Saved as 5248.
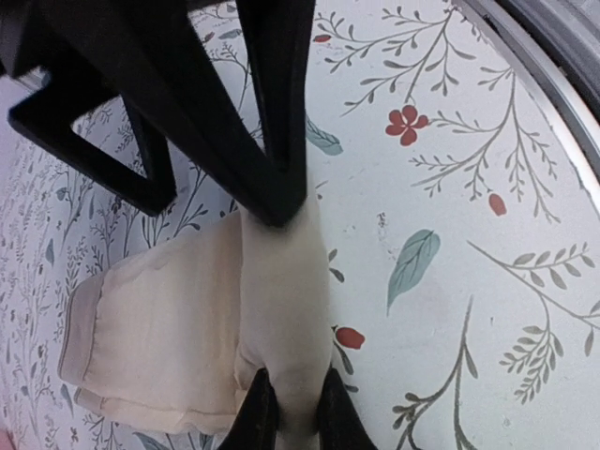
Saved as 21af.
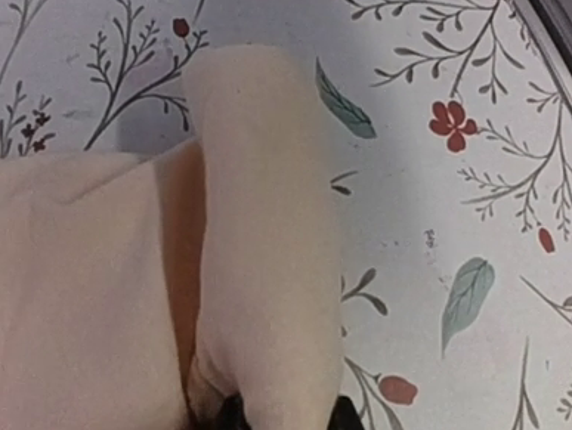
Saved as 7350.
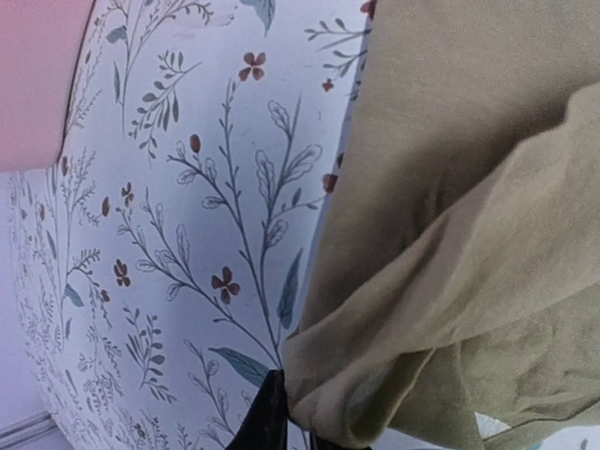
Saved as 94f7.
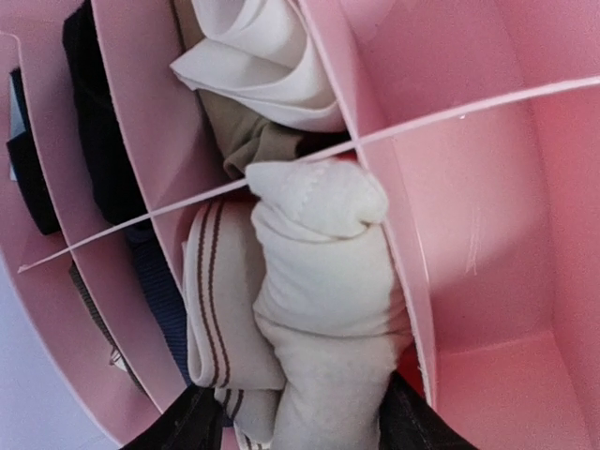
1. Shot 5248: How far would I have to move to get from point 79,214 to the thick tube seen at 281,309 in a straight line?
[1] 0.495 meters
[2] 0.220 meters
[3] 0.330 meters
2
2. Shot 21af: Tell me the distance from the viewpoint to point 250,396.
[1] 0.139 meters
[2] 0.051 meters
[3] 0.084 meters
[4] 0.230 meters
3
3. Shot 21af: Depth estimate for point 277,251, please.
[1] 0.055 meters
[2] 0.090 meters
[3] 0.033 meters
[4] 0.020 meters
2
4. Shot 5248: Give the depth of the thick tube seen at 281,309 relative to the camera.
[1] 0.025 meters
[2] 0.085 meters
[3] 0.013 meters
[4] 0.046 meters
2
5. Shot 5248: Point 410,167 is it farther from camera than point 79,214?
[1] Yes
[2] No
2
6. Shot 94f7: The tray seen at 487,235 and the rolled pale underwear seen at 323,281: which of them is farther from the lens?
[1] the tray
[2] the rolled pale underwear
1
